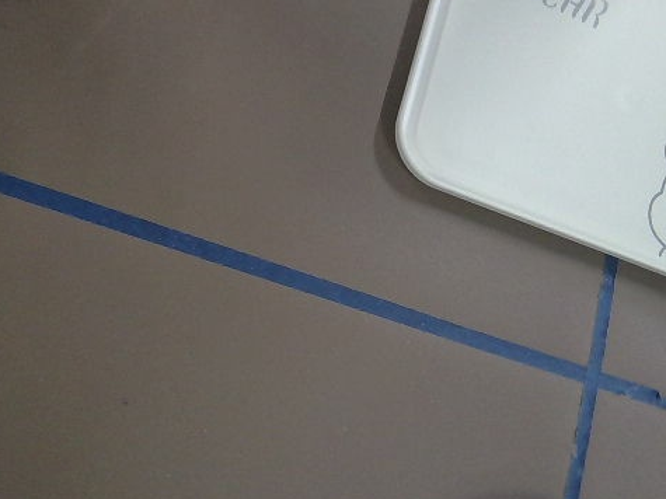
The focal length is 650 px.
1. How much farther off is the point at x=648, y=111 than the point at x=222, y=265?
~93mm
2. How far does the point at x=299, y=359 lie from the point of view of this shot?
~344mm
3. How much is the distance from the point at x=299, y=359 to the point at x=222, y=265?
~64mm
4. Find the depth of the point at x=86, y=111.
~329mm
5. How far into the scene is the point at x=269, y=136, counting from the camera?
~355mm
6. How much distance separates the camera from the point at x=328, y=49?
~373mm
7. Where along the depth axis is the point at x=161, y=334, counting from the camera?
~326mm
